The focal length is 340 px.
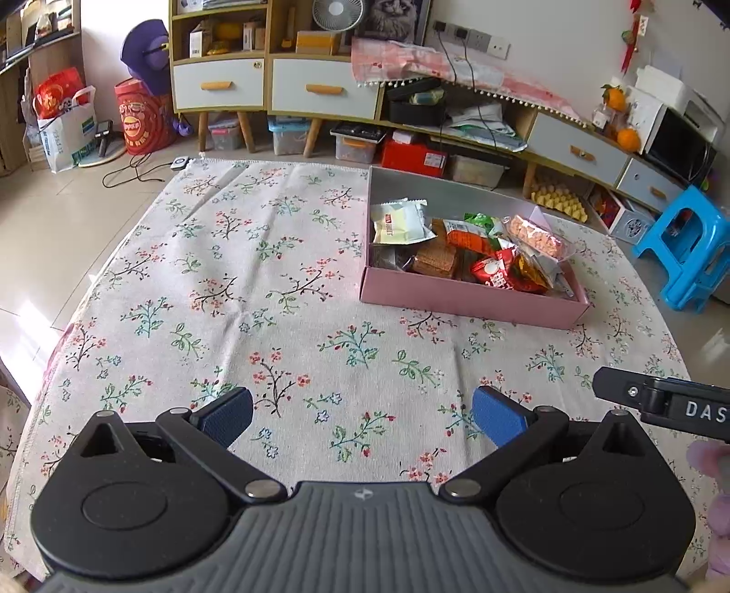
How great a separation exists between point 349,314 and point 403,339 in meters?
0.054

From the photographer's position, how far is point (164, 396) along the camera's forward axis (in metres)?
0.233

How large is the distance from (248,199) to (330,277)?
0.179m

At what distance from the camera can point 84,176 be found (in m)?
1.038

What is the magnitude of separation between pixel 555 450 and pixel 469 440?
0.179 metres

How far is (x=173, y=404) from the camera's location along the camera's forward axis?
23.1 cm

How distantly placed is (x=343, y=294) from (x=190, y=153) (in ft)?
3.962

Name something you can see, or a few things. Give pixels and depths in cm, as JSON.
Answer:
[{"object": "pink box", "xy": [466, 299], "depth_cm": 30.9}, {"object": "red packet", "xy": [495, 273], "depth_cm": 30.4}, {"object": "brown wafer pack", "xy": [436, 262], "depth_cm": 30.9}, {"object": "orange packet", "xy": [470, 239], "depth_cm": 31.4}, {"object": "white packet", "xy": [399, 223], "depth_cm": 32.3}, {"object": "flowered cloth", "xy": [228, 283], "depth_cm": 31.8}]

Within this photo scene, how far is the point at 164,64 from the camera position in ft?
2.796

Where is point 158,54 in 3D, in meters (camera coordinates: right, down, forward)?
(-0.758, -0.953, 0.814)

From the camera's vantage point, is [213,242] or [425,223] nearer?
[425,223]

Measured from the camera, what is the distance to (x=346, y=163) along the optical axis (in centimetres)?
117.4

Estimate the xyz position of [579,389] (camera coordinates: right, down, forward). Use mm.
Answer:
(223, 81, 291)

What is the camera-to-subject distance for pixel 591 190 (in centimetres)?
132.1

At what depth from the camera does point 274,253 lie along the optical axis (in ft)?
1.146

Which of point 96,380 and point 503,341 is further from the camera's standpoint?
point 503,341

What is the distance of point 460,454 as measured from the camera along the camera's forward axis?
0.776 ft

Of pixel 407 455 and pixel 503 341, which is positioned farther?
pixel 503 341
